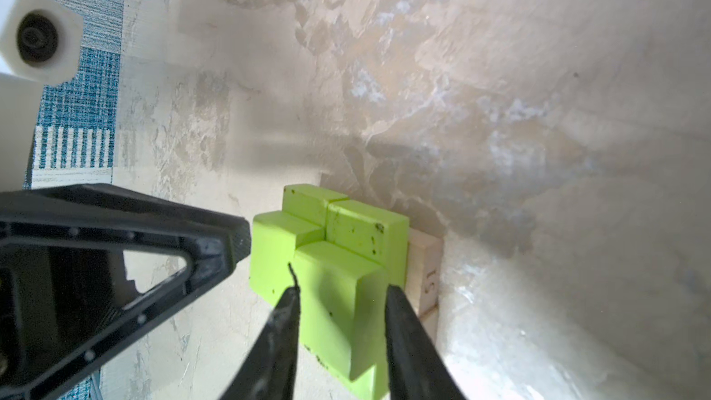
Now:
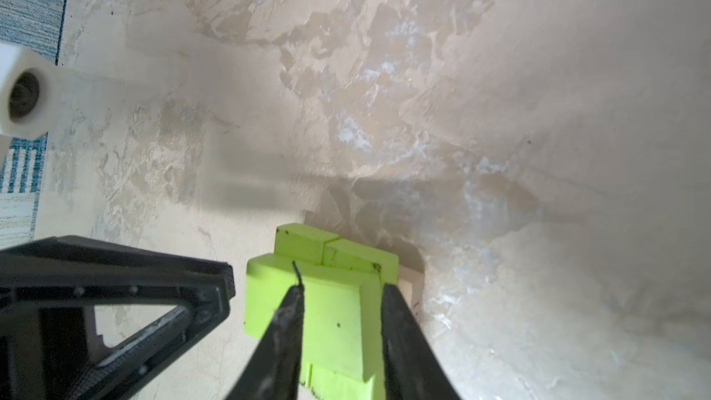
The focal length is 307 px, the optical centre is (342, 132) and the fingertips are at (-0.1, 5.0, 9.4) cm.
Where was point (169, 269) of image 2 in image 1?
[171, 217]
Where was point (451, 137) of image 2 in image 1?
[476, 79]
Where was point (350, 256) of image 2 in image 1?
[354, 217]
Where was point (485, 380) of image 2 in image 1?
[513, 365]
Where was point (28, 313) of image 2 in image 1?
[32, 249]
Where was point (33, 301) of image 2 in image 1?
[28, 237]
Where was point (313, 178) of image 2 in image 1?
[327, 138]
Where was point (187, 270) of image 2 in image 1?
[189, 220]
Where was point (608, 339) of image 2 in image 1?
[684, 328]
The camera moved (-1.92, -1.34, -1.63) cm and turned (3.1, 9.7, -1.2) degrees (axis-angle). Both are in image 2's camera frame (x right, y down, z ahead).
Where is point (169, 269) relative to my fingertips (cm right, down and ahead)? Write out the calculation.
In image 1: (171, 217)
Lens distortion: small
Corrected for the turn = (171, 217) rotated by (-3.1, -9.7, 1.2) degrees = (89, 242)
Parallax in x = 89 - 169 = -80 px
Pixels from centre = 89 - 342 = -253 px
Depth = (focal length * move right - pixels from centre * move ahead) / parallax = (307 * (-1.92) - (-253) * (-1.63)) / (-80) = (-589.44 - 412.39) / (-80) = -1001.83 / (-80) = 12.5 cm
Right of the camera ≈ -7.0 cm
Down from the camera ≈ 5.2 cm
Offset = (right, down, depth) - fingertips = (-7.0, 5.2, 12.5) - (-0.1, 5.0, 9.4) = (-6.9, 0.2, 3.1) cm
Would the fingertips close on that exact spot? no
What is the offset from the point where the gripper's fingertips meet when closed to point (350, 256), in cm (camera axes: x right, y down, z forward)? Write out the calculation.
In image 1: (354, 217)
Lens distortion: small
Corrected for the turn = (354, 217) rotated by (-3.1, -9.7, 1.2) degrees = (300, 236)
Parallax in x = 300 - 350 = -50 px
Pixels from centre = 300 - 342 = -42 px
Depth = (focal length * move right - pixels from centre * move ahead) / parallax = (307 * (-1.92) - (-42) * (-1.63)) / (-50) = (-589.44 - 68.46) / (-50) = -657.9 / (-50) = 13.2 cm
Right of the camera ≈ 0.3 cm
Down from the camera ≈ 5.0 cm
Offset = (right, down, depth) - fingertips = (0.3, 5.0, 13.2) - (-0.1, 5.0, 9.4) = (0.4, 0.0, 3.8) cm
Would the fingertips close on that exact spot? no
